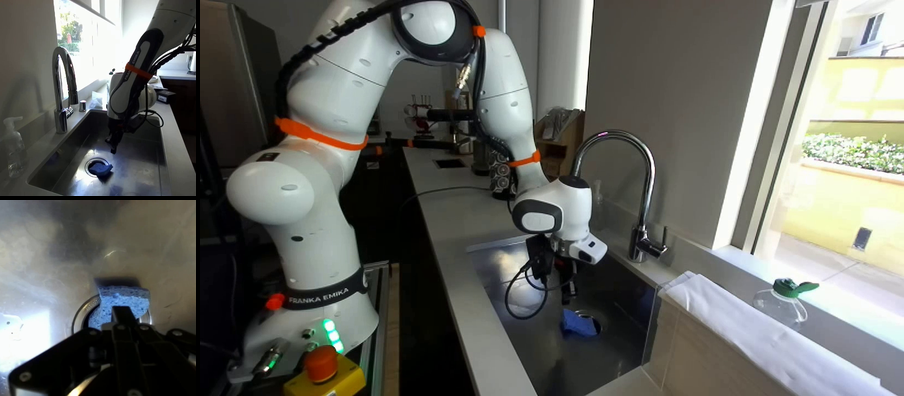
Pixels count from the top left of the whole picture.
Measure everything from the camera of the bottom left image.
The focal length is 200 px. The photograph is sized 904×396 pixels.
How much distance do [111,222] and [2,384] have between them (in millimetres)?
212

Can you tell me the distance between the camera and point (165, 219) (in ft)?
0.819

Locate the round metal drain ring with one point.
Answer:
(77, 323)

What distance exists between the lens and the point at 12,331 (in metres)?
0.270

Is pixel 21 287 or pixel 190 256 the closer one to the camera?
pixel 21 287

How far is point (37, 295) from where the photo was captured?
257 mm

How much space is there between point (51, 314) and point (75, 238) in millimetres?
107

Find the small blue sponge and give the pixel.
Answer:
(125,299)

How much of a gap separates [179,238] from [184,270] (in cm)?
4.5

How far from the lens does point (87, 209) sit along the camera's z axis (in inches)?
9.02

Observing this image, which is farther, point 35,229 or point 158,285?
point 158,285

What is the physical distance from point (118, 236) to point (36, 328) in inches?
6.49

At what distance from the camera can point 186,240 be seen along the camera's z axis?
264mm

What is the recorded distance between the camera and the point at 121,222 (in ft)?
0.794

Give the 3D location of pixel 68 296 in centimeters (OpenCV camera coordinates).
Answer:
(-4.0, -0.2, 26.6)

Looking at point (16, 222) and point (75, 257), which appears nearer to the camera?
point (16, 222)

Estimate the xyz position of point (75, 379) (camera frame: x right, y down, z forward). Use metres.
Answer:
(-0.013, 0.044, 0.108)

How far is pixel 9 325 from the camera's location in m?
0.265

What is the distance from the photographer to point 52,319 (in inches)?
10.79
